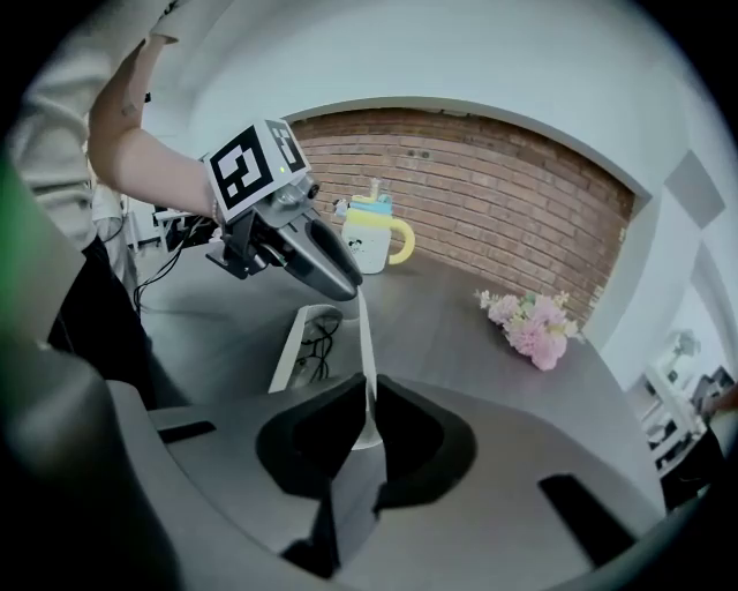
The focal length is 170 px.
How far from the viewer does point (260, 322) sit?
205 millimetres

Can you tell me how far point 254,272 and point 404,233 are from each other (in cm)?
32.5

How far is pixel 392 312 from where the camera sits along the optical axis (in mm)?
288

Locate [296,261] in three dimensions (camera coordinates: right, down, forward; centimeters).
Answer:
(-6.8, -2.9, 15.3)

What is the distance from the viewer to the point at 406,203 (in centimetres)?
79.0

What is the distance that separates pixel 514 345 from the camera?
24.7cm

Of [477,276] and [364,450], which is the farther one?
[477,276]

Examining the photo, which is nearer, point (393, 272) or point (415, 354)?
point (415, 354)

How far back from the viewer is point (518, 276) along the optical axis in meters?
0.65

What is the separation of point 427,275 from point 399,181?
569mm

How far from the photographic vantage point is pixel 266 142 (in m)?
0.09

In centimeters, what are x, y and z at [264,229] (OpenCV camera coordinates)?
(-9.8, -6.0, 14.3)

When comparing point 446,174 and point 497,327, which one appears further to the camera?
point 446,174

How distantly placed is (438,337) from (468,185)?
2.435ft

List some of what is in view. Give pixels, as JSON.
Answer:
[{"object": "case", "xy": [302, 343]}]

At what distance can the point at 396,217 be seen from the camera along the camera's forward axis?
32.99 inches

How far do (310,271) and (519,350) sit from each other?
0.34 m

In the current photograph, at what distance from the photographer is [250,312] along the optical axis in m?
0.22
